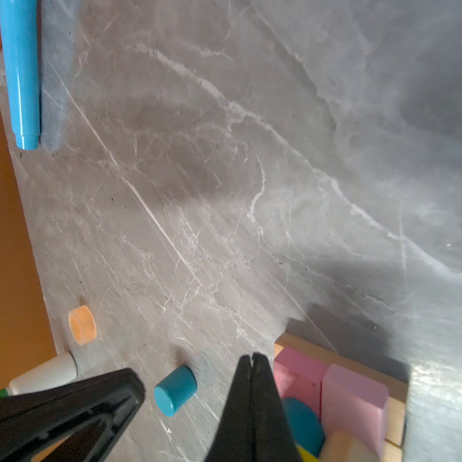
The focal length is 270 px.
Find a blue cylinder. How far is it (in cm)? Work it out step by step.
Pixel: (175, 389)
Endpoints: (164, 378), (185, 401)
Size in the image = √((185 − 164)² + (401 − 378)²) = 31 px
Real size ≈ 2.8 cm
Distance from the camera = focal length × real size / size in the image = 270 × 2.8 / 31 = 24.4 cm
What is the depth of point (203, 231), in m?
0.218
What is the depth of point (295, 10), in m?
0.143
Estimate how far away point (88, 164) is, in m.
0.319
